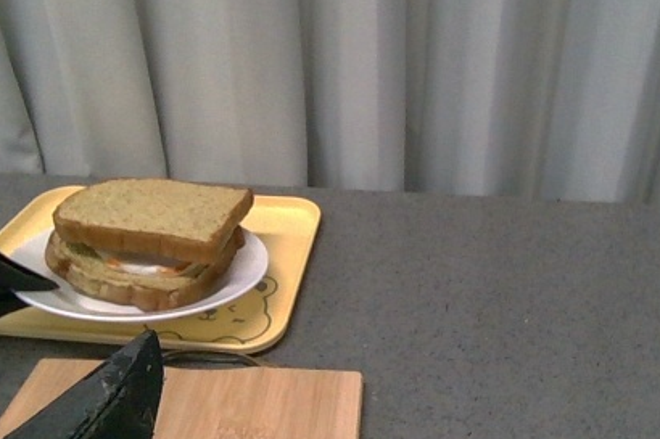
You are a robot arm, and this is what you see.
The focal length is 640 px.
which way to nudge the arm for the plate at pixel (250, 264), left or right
Left.
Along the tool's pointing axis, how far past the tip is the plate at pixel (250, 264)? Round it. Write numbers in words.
Thirty-six centimetres.
